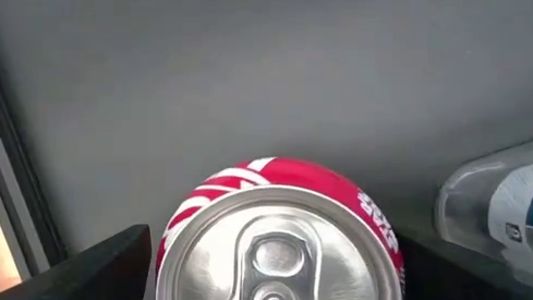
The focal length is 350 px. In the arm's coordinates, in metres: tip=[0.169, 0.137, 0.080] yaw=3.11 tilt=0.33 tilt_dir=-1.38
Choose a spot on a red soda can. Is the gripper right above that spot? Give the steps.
Red soda can: at (280, 275)
Where the gripper would land: (271, 242)
Gap right in the image: about 0.002 m
Gap up in the image: about -0.004 m
Image right, in the arm's axes = (cos(yaw), sin(yaw)) = (cos(3.11), sin(3.11)) = (-1.000, 0.032)
Image up, in the arm's axes = (-sin(yaw), cos(yaw)) = (-0.032, -1.000)
Move = gap right * image right + gap up * image up = 0.002 * (-1.000, 0.032) + (-0.004) * (-0.032, -1.000) = (-0.002, 0.004) m
New position = tip + move = (0.169, 0.137) + (-0.002, 0.004) = (0.167, 0.141) m
Length of the move = sqrt((-0.002)^2 + 0.004^2) = 0.004 m
Lined up (within 0.02 m)? 0.004 < 0.02, so yes
